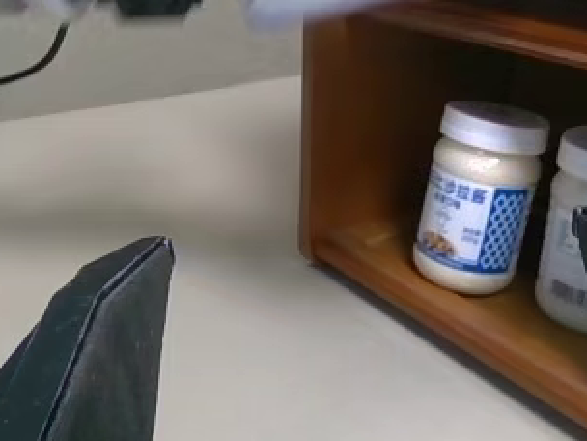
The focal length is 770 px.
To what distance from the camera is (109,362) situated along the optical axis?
83mm

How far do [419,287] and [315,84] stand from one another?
0.13m

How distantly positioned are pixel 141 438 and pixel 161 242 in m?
0.03

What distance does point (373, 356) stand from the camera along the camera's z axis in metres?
0.39

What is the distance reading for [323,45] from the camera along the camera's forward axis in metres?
0.42

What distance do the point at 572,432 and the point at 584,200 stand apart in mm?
104

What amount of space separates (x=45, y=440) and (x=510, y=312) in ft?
1.16

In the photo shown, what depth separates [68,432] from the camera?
71 mm

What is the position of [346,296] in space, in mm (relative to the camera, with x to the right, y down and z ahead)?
(31, 44, 446)

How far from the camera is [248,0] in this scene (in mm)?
264

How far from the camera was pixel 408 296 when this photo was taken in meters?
0.40

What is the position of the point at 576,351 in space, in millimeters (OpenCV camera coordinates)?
(132, 61, 355)

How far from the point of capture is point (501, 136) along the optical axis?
36.7 centimetres

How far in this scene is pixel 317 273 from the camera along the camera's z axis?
0.47 m

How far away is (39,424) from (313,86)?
372 millimetres

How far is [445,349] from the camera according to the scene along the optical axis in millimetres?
403

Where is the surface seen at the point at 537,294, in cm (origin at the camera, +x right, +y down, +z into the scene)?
(12.6, 3.8, 39.3)

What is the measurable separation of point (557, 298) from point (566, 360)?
0.138 ft
